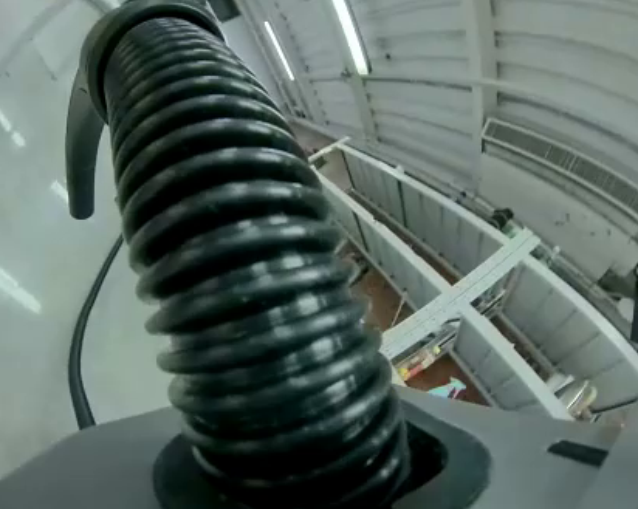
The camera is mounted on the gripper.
distant one of the point at [406, 345], the point at [466, 246]:
the point at [466, 246]
closer: the point at [391, 54] or the point at [462, 368]:
the point at [462, 368]
the point at [510, 164] camera distance:
1.39 meters
the point at [347, 126] camera depth:
4.29 meters
3D distance between the point at [462, 368] and the point at [391, 54]:
3.08 meters
sensor-to-point at [446, 218] distance:
1.41 meters
